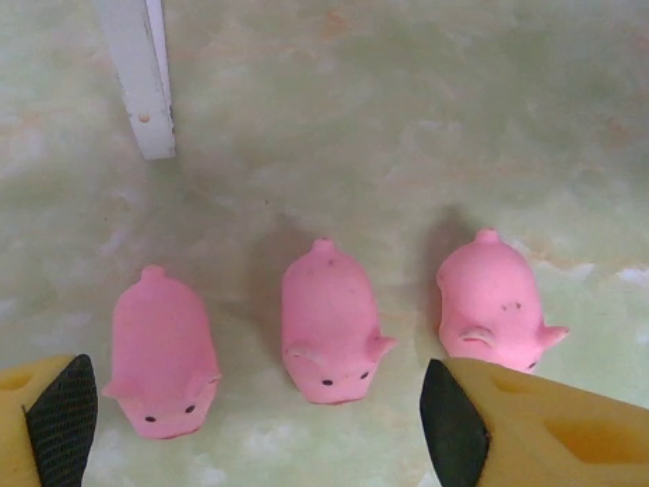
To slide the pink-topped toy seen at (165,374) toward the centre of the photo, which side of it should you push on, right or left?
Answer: Left.
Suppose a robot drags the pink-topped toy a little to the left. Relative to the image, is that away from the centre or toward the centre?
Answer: Away from the centre.
